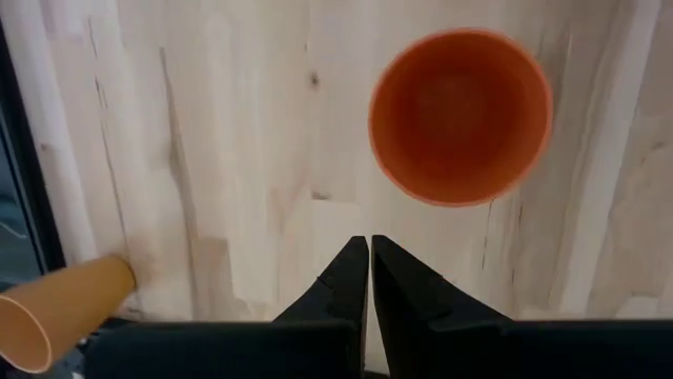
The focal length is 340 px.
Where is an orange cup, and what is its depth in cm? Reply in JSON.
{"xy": [461, 104], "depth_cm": 24.1}
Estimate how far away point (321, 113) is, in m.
0.27
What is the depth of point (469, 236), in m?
0.27
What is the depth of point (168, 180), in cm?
33.0
